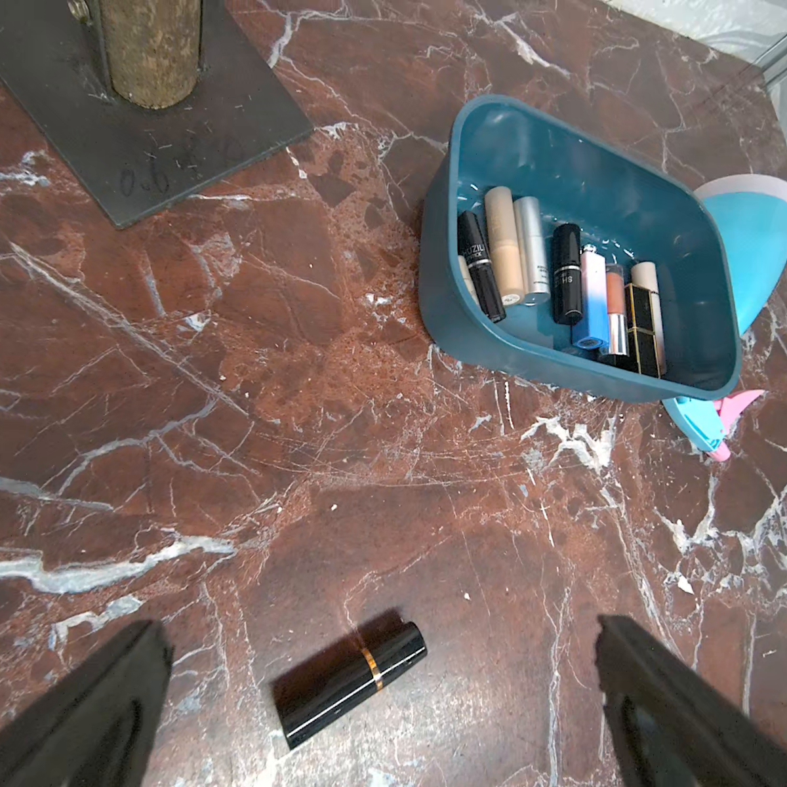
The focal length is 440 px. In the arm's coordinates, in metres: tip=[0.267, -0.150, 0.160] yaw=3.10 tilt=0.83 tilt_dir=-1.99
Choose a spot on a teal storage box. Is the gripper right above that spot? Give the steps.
Teal storage box: pixel (515, 149)
Spot straight below the gripper: (269, 577)
Offset right in the image ~ 0.146 m
Offset up in the image ~ 0.267 m
Image right, in the arm's axes = (cos(yaw), sin(yaw)) = (cos(3.10), sin(3.10)) = (-0.999, 0.042)
Image up, in the arm's axes = (-sin(yaw), cos(yaw)) = (-0.042, -0.999)
Move = offset right * image right + offset up * image up = 0.146 * (-0.999, 0.042) + 0.267 * (-0.042, -0.999) = (-0.157, -0.261) m
Goal = tip + move = (0.267, -0.150) + (-0.157, -0.261) = (0.110, -0.411) m
Distance to move = sqrt((-0.157)**2 + (-0.261)**2) = 0.305 m
Lined up (within 0.02 m)? 0.305 >= 0.02, so no
